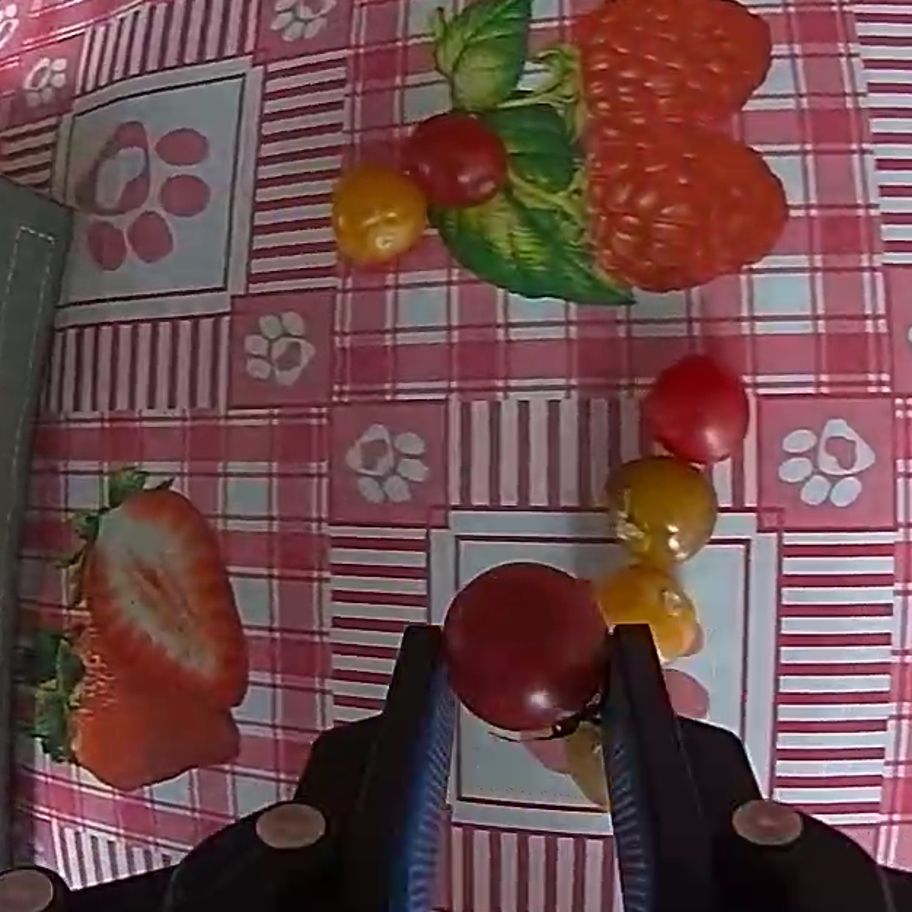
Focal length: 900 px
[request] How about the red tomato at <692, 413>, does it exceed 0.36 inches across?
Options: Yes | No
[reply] Yes
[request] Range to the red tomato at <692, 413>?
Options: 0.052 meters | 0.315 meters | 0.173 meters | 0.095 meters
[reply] 0.173 meters
